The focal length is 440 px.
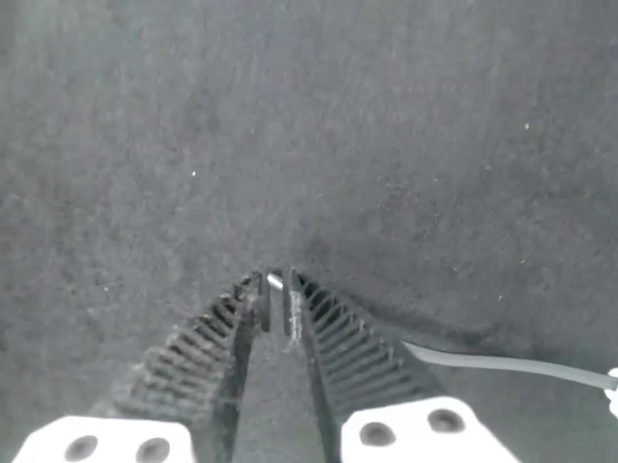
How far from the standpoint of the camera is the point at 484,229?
144 millimetres

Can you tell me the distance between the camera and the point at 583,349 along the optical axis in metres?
0.155

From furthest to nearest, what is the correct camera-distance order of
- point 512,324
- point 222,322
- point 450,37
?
point 512,324
point 450,37
point 222,322

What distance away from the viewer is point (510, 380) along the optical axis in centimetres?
15.6

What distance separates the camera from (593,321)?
0.502ft

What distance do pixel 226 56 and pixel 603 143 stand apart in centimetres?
12.1

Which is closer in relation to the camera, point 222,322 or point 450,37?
point 222,322

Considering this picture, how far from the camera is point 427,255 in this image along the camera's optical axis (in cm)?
14.5

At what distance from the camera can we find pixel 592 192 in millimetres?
143

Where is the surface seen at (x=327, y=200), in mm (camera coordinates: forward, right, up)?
(139, 8, 8)

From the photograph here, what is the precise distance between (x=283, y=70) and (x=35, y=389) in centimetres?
13.2

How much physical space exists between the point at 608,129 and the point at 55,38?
0.170 meters

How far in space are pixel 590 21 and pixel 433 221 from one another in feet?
0.250

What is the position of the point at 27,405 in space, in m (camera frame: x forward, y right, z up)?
(0.147, -0.093, -0.061)

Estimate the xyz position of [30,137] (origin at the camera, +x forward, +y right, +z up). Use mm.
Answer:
(132, -82, 26)

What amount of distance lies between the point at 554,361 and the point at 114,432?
5.75 inches

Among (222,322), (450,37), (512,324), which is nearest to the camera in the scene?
(222,322)

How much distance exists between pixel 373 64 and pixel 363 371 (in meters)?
0.089

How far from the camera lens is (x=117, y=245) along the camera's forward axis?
139 mm

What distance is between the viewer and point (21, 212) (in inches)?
5.34

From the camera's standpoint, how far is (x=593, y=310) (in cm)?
15.2

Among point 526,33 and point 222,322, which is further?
point 526,33
